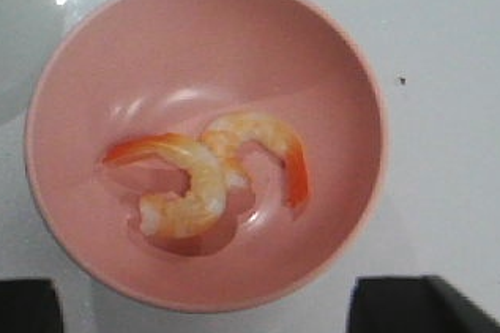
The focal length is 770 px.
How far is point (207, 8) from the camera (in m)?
0.327
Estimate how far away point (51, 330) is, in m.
0.099
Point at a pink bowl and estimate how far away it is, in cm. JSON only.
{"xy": [190, 49], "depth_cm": 34.1}
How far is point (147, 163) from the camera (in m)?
0.336
